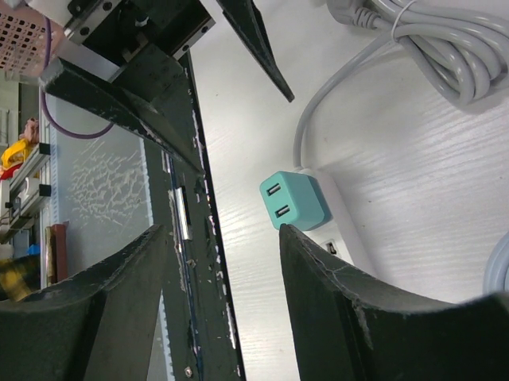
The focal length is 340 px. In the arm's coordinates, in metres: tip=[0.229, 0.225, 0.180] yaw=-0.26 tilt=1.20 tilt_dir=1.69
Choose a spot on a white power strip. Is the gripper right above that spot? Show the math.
White power strip: at (335, 236)
Where the gripper would land: (371, 237)
Offset right in the image ≈ -0.017 m
Offset up in the image ≈ 0.002 m
Image right, in the arm's axes = (cos(yaw), sin(yaw)) = (cos(-0.26), sin(-0.26)) = (0.966, -0.257)
Image up, in the arm's axes = (-sin(yaw), cos(yaw)) = (0.257, 0.966)
Move = offset right × image right + offset up × image up = -0.017 × (0.966, -0.257) + 0.002 × (0.257, 0.966) = (-0.016, 0.006) m
Target = tip + move = (0.229, 0.225) + (-0.016, 0.006) = (0.213, 0.231) m
Length of the move = √((-0.016)² + 0.006²) = 0.017 m
Lined up (within 0.02 m)? 0.017 < 0.02, so yes
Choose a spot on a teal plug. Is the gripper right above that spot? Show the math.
Teal plug: at (290, 192)
Where the gripper would land: (371, 237)
Offset right in the image ≈ -0.027 m
Offset up in the image ≈ 0.031 m
Image right, in the arm's axes = (cos(yaw), sin(yaw)) = (cos(-0.26), sin(-0.26)) = (0.966, -0.257)
Image up, in the arm's axes = (-sin(yaw), cos(yaw)) = (0.257, 0.966)
Move = offset right × image right + offset up × image up = -0.027 × (0.966, -0.257) + 0.031 × (0.257, 0.966) = (-0.018, 0.037) m
Target = tip + move = (0.229, 0.225) + (-0.018, 0.037) = (0.211, 0.262) m
Length of the move = √((-0.018)² + 0.037²) = 0.041 m
Lined up (within 0.02 m)? 0.041 ≥ 0.02, so no
